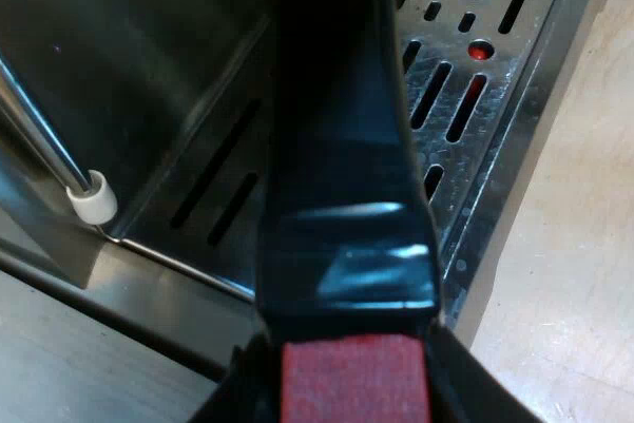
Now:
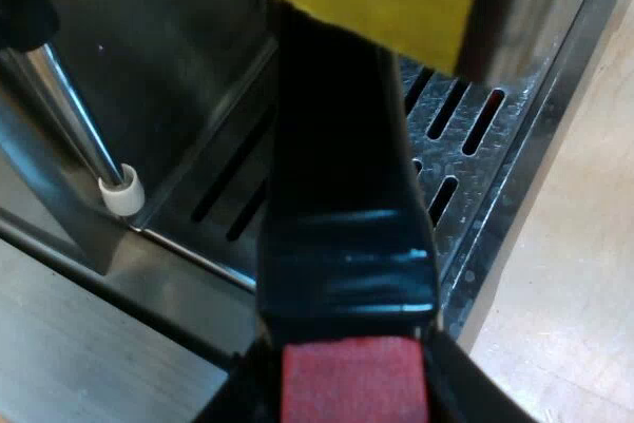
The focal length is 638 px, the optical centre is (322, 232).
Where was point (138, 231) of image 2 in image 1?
[117, 242]
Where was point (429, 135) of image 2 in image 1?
[412, 125]
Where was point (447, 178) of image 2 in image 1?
[433, 167]
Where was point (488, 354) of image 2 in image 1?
[491, 348]
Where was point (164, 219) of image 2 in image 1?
[142, 228]
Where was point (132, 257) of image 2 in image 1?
[111, 269]
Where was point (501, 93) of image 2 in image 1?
[483, 78]
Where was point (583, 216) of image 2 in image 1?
[581, 202]
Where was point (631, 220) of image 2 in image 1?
[631, 203]
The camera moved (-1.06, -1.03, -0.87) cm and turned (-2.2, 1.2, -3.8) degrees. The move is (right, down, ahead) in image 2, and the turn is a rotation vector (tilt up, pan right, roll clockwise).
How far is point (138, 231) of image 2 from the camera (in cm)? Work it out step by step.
Same point in image 1: (117, 242)
Lens distortion: small
Corrected for the turn = (117, 242) rotated by (2.2, -1.2, 3.8) degrees = (103, 203)
Shift in x = 103 - 138 = -35 px
Pixels from centre = 103 - 322 = -219 px
Depth = (focal length · move right - pixels from centre · move ahead) / shift = (638 · (-1.06) - (-219) · (-0.87)) / (-35) = (-676.28 - 190.53) / (-35) = -866.81 / (-35) = 24.8 cm
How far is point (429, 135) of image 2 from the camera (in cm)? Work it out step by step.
Same point in image 1: (412, 125)
Lens distortion: small
Corrected for the turn = (412, 125) rotated by (2.2, -1.2, 3.8) degrees = (407, 106)
Shift in y = 106 - 135 = -29 px
Pixels from centre = 106 - 232 = -126 px
Depth = (focal length · move down - pixels from centre · move ahead) / shift = (638 · (-1.03) - (-126) · (-0.87)) / (-29) = (-657.14 - 109.62) / (-29) = -766.76 / (-29) = 26.4 cm
